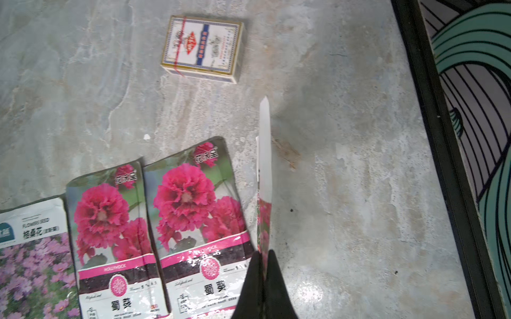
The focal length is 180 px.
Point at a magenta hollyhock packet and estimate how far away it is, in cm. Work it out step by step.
Location: (205, 249)
Opposite edges: (155, 242), (244, 221)
Size in the image = √((244 − 155)² + (242 − 221)²) = 91 px
Real size ≈ 11.1 cm
Depth = focal length × real size / size in the image = 180 × 11.1 / 91 = 22.0 cm
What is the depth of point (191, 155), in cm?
21.3
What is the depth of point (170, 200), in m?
0.215
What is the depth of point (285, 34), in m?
0.214
